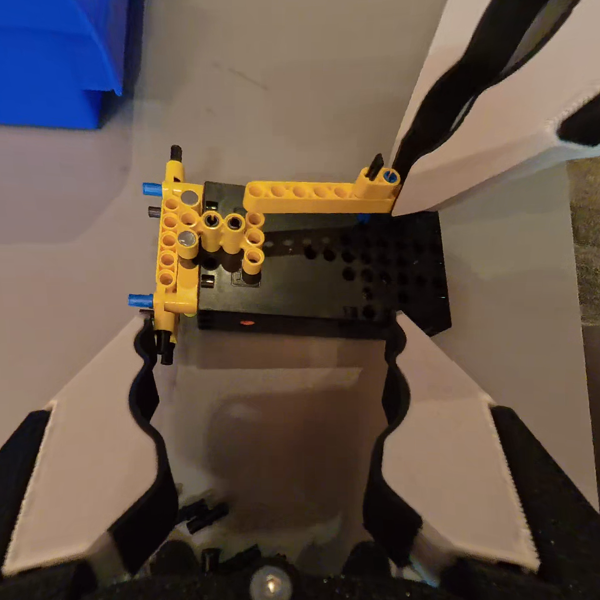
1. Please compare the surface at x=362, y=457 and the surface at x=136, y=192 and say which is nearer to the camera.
That would be the surface at x=362, y=457.
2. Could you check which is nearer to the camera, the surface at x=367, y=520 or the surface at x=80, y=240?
I'd say the surface at x=367, y=520.
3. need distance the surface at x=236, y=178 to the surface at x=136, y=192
approx 5 cm
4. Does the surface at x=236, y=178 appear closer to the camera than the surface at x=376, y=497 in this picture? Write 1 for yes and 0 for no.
0
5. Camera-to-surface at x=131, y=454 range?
About 7 cm.
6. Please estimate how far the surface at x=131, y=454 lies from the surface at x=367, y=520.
Roughly 5 cm.
